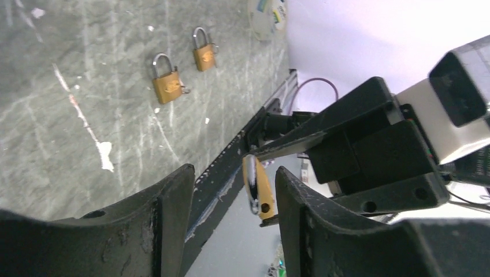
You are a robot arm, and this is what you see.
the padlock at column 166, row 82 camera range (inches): 12.0
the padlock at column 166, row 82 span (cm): 5.9
